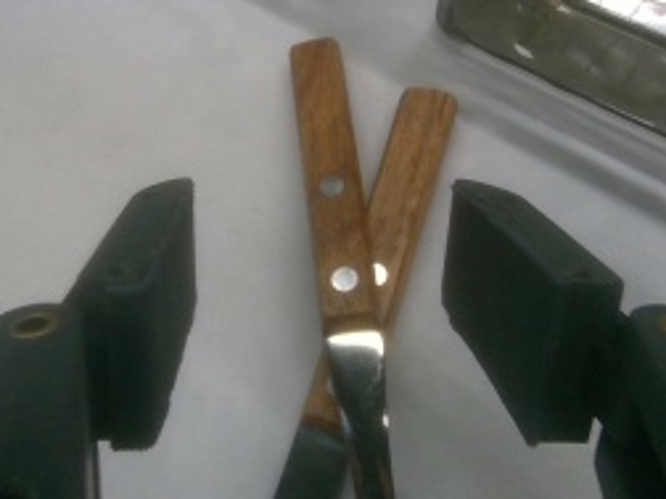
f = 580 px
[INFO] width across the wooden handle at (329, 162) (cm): 1.3
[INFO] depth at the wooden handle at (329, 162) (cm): 14.9
